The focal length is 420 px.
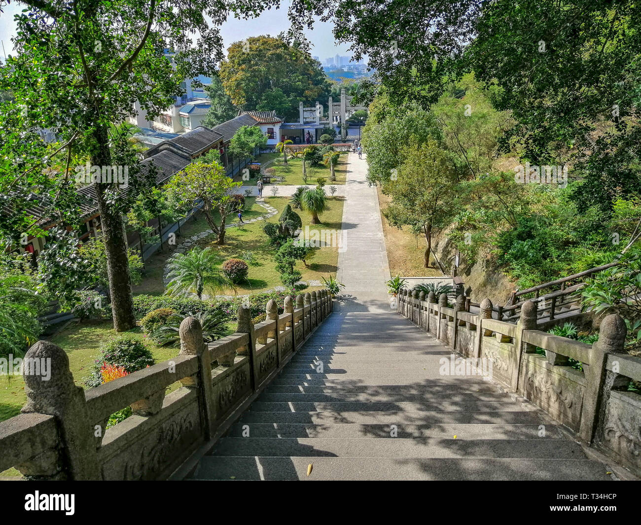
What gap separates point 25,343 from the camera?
10.9 metres

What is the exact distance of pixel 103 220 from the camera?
11922 mm

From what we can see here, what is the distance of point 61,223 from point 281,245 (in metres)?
16.3

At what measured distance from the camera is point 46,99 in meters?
6.68

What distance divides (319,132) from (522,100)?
58.5 meters

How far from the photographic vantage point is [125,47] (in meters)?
8.83

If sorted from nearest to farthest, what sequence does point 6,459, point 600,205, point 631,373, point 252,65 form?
1. point 6,459
2. point 631,373
3. point 600,205
4. point 252,65

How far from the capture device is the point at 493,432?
420 centimetres

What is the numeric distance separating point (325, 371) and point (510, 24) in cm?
745

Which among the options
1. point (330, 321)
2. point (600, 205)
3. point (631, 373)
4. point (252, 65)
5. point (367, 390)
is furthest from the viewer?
point (252, 65)

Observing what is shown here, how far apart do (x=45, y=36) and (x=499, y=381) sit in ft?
26.4

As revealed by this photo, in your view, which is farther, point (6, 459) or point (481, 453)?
point (481, 453)

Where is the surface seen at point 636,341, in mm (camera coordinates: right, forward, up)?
(4053, 5402, -1011)

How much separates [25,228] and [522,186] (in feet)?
48.9

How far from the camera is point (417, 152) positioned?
19.8 m

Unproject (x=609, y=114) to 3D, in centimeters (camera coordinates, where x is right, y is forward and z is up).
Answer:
(499, 727, 255)

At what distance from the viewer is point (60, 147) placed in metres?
6.99

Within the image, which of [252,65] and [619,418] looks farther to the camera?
[252,65]

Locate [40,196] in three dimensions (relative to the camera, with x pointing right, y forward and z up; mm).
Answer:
(-4467, 6730, 1055)

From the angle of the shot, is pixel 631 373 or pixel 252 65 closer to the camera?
pixel 631 373

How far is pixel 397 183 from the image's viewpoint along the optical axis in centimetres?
2000

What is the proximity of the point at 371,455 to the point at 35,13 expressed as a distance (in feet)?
23.0

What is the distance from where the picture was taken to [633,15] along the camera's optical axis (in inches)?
259
